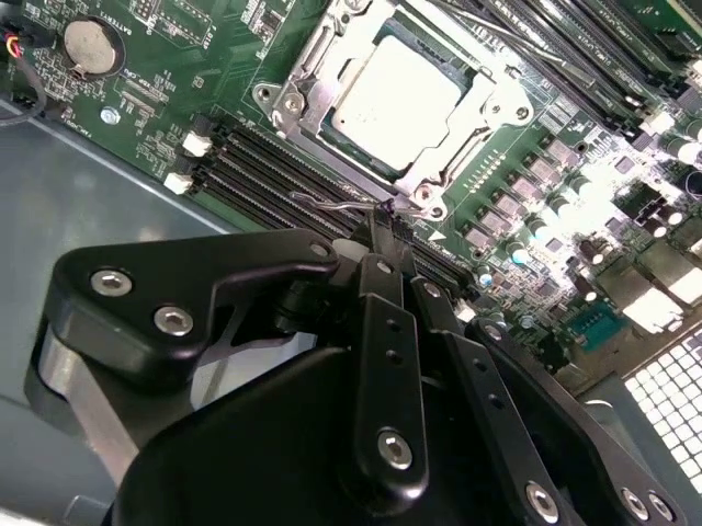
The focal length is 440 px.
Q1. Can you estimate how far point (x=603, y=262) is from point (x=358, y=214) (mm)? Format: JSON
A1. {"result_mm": 127}

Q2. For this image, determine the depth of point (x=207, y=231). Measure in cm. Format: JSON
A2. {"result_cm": 20.5}

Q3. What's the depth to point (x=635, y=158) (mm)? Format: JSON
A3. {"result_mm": 191}

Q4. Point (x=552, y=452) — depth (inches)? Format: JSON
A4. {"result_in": 3.7}

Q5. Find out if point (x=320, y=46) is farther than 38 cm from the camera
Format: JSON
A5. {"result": false}

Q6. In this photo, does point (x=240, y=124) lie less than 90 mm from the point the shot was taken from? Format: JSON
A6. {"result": false}

